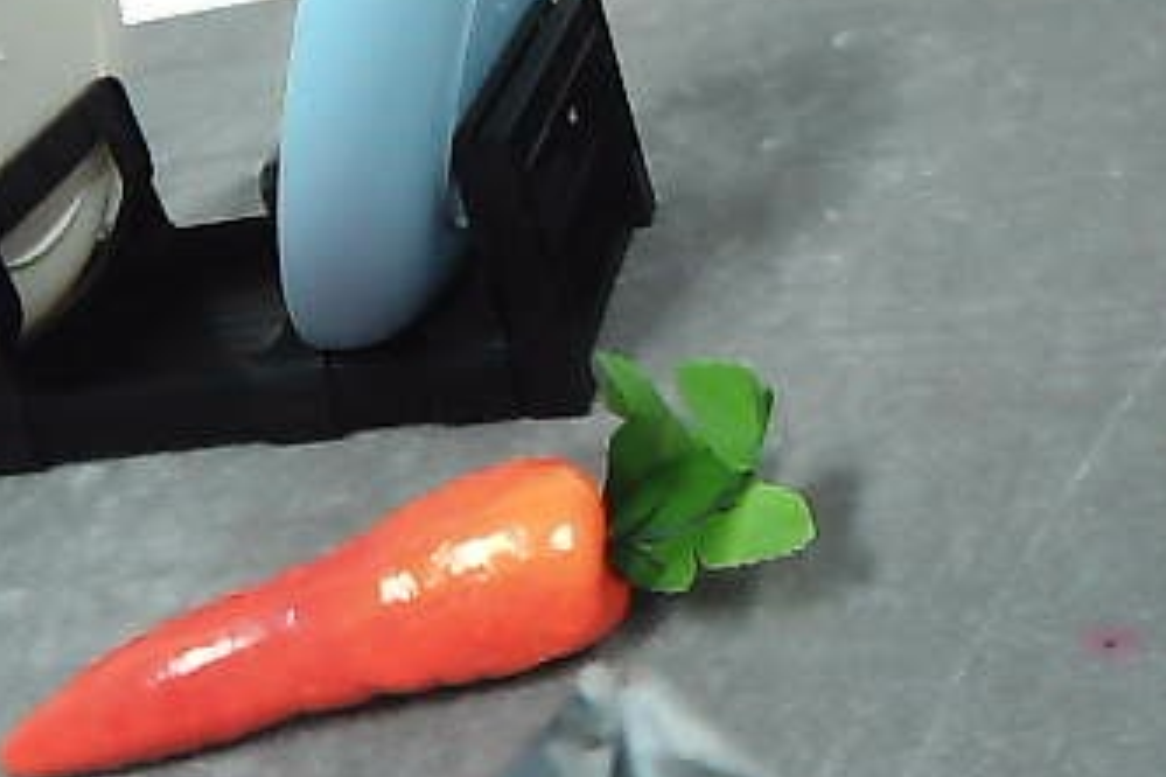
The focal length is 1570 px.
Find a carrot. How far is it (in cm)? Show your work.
Location: (334, 621)
Endpoints: (17, 776), (766, 420)
Size in pixels = √((766 - 17)² + (776 - 420)²) = 829 px
Actual size ≈ 17.6 cm
Depth = focal length · actual size / size in pixels = 1570 · 17.6 / 829 = 33.3 cm
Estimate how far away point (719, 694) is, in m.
0.315
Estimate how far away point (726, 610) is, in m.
0.335
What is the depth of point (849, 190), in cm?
48.3
